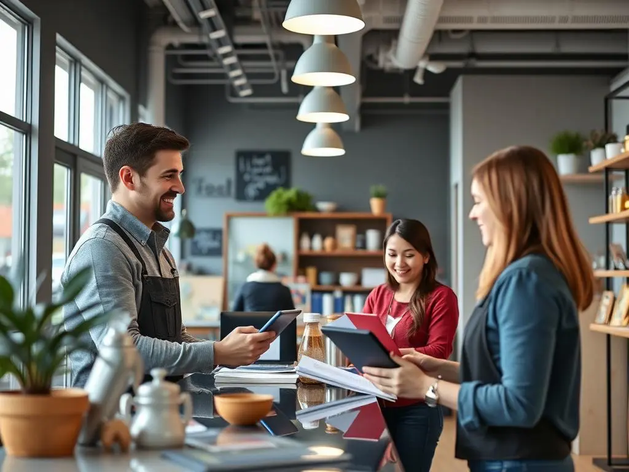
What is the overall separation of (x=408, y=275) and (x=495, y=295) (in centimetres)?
151

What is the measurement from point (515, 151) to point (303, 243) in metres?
7.13

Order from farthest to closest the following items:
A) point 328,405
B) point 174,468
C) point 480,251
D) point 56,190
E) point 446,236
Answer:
1. point 446,236
2. point 480,251
3. point 56,190
4. point 328,405
5. point 174,468

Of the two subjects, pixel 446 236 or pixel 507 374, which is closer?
pixel 507 374

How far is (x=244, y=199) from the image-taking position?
9297 millimetres

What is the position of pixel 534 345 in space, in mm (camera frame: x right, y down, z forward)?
(429, 214, 1547)

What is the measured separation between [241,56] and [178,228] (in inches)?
98.2

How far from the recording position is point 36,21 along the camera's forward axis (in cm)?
459

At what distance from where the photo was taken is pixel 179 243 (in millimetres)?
9055

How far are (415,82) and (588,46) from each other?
233 centimetres

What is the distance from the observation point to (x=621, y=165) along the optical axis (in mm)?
5523

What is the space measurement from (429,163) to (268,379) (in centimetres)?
685

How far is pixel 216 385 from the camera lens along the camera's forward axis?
8.34ft

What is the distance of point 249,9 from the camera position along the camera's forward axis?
7242mm

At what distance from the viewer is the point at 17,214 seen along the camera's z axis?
451cm

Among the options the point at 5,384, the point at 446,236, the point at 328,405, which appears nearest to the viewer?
the point at 328,405

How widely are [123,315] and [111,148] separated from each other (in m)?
0.99

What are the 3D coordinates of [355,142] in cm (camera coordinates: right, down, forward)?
(48, -109, 925)

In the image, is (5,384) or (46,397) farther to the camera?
(5,384)

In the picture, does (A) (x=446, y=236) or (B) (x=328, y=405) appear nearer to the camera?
(B) (x=328, y=405)

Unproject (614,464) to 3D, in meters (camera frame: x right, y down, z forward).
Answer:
(2.07, 1.58, 5.46)

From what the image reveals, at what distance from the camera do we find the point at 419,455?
2.78 m

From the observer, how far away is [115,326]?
1.54 m
